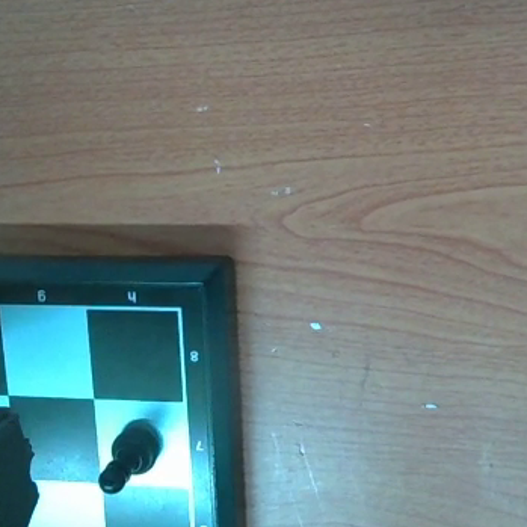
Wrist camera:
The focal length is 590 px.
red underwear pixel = Not in view
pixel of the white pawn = Not in the image
black pawn position in the image = column 132, row 456
